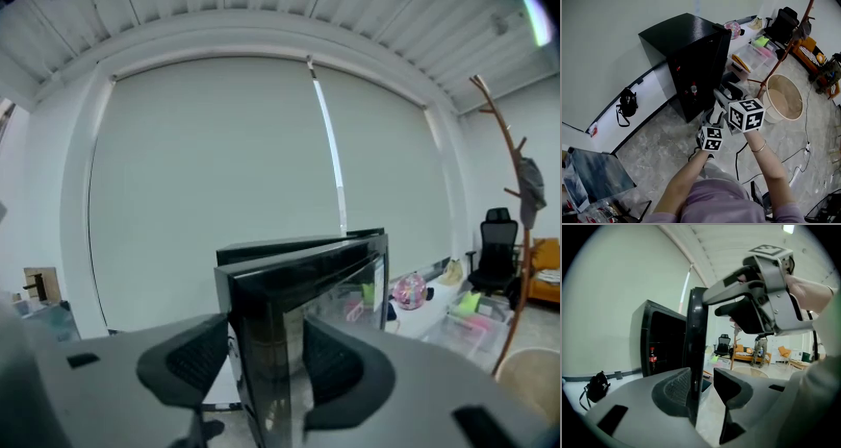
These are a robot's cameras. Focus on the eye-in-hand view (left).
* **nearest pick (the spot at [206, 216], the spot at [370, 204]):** spot at [206, 216]
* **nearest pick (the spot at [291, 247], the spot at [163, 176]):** spot at [291, 247]
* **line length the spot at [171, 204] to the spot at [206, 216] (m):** 0.226
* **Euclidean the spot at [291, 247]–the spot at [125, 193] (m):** 1.080
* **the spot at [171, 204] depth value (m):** 0.770
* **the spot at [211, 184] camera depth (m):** 0.835
